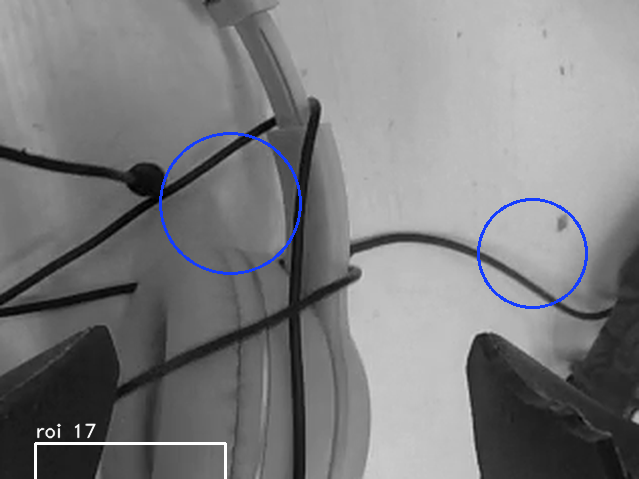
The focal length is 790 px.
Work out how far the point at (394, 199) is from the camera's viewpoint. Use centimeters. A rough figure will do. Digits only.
26
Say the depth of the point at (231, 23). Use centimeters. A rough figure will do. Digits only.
20
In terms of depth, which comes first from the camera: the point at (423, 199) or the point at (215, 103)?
point at (215, 103)
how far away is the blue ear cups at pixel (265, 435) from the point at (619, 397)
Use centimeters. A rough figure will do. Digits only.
15
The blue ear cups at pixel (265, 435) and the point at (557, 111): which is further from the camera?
point at (557, 111)
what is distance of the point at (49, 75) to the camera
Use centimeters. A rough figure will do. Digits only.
21
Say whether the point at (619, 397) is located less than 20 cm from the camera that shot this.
No
